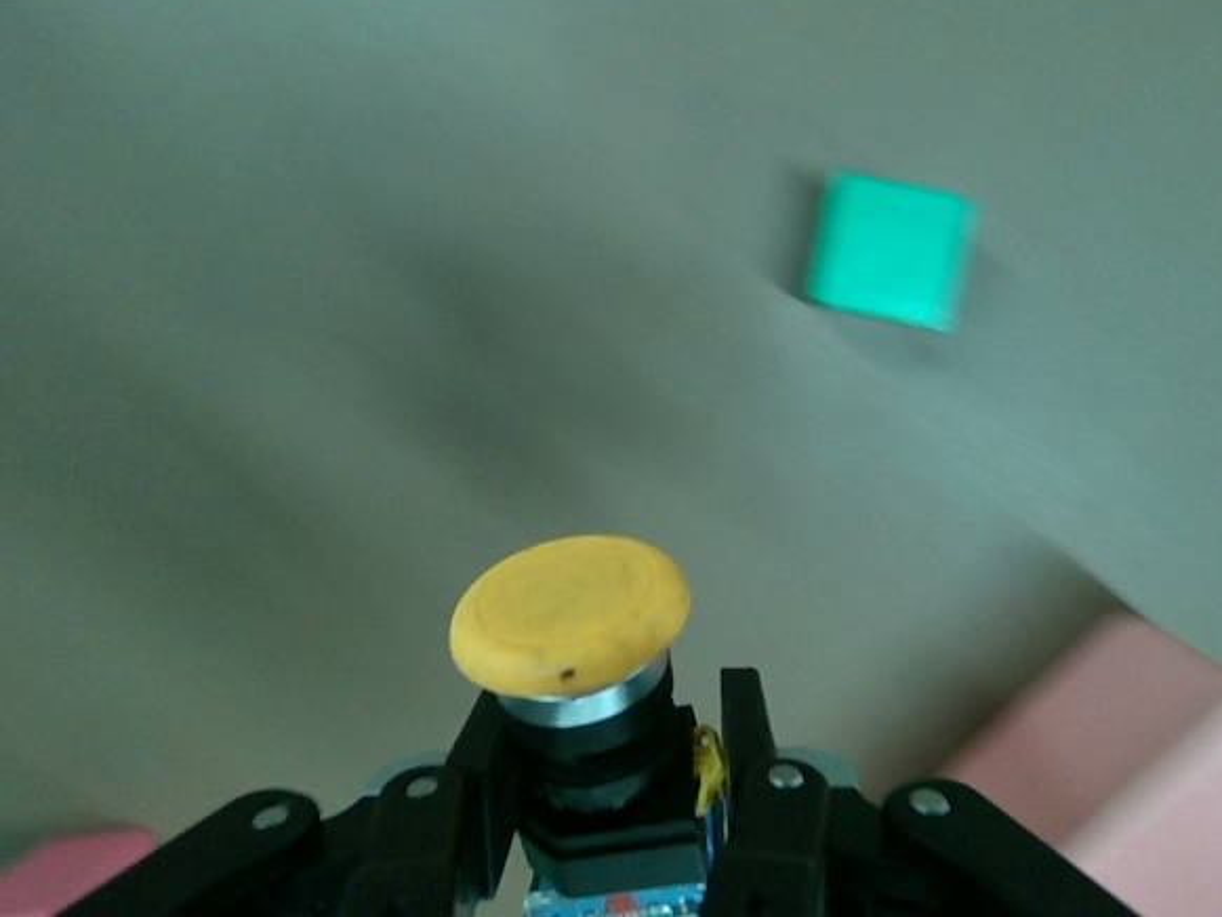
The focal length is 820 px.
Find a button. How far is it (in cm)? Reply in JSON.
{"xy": [575, 621], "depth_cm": 13.2}
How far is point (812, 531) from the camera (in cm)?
37.1
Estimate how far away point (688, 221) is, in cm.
35.6
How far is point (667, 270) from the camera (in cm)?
36.0
